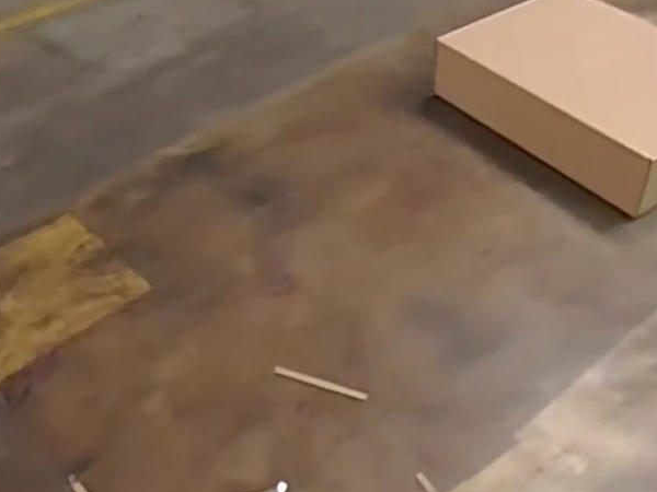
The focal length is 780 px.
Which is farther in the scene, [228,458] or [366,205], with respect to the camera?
[366,205]

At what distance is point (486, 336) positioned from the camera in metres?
0.753

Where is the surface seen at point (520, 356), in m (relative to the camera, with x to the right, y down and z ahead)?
(0.186, 0.108, 0.740)

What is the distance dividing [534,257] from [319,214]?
0.245 meters

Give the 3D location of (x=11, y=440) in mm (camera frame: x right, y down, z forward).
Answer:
(-283, 175, 714)

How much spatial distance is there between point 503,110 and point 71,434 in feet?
2.085

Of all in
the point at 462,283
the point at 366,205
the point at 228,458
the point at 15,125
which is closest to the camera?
the point at 228,458

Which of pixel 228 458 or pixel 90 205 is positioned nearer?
pixel 228 458

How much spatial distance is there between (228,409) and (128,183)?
35.8 cm

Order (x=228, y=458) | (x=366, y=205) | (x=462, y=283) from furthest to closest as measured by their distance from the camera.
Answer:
1. (x=366, y=205)
2. (x=462, y=283)
3. (x=228, y=458)

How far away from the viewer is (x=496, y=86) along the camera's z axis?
3.245 ft

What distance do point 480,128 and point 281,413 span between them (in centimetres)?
50.2

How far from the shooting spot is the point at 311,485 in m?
0.665

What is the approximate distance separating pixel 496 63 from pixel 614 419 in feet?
1.675

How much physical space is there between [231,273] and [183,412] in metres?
0.181

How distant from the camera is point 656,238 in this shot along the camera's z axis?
856mm

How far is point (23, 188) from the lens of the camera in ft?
6.453

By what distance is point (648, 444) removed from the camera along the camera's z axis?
26.17 inches

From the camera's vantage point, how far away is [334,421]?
2.330 feet

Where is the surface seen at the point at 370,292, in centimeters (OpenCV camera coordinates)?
(4.5, 5.0, 81.6)

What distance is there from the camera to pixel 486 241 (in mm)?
851

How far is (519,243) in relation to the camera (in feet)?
2.792
